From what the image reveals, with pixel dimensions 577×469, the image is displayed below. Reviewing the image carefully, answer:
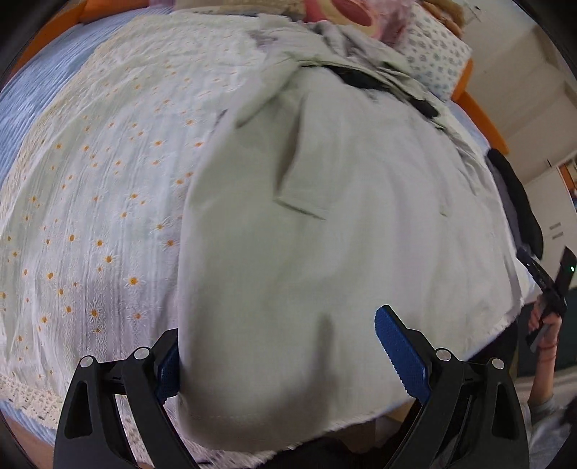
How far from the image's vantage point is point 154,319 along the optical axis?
0.405 ft

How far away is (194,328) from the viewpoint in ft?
0.308

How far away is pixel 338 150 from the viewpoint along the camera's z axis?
188 mm

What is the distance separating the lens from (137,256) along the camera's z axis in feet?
0.435

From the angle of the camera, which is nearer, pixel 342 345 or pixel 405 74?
pixel 342 345

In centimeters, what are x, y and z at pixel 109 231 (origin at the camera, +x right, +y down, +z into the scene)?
(-13.7, -1.3, 12.8)

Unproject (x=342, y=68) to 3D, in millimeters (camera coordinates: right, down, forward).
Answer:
(82, -281, 257)

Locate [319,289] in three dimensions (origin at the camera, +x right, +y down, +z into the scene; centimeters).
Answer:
(1.9, 2.7, 14.3)

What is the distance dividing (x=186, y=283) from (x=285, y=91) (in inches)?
8.63

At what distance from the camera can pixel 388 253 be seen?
0.567 feet

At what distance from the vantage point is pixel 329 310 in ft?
0.460

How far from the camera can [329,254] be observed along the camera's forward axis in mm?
155

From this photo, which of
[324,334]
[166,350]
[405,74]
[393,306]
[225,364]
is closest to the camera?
[166,350]

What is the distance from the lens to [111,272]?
0.395 feet

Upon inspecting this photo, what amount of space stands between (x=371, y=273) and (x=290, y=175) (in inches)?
3.86

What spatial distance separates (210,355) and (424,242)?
0.204 m

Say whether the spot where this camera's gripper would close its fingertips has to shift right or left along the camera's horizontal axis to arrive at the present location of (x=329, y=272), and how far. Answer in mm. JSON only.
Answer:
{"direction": "right", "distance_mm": 27}

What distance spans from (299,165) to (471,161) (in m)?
0.466

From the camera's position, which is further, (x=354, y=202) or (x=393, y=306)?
(x=354, y=202)

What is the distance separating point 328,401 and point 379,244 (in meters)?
0.126

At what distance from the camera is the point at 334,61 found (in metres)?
0.248

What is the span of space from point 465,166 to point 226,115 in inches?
18.43

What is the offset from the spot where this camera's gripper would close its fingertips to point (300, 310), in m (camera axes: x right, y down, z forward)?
(0.007, 0.003, 0.002)

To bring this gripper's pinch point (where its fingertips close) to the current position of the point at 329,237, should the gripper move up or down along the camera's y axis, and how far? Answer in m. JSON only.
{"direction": "up", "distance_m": 0.043}

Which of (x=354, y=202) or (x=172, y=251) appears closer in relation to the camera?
(x=172, y=251)

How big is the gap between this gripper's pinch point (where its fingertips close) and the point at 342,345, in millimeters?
46

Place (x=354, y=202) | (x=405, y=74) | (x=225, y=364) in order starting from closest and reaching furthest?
(x=225, y=364)
(x=354, y=202)
(x=405, y=74)
